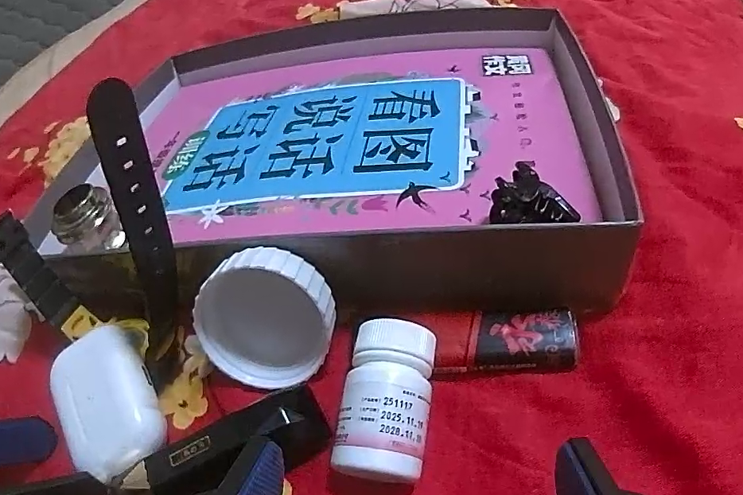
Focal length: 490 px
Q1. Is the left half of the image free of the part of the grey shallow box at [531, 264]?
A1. yes

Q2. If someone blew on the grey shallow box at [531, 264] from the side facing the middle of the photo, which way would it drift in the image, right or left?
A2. right

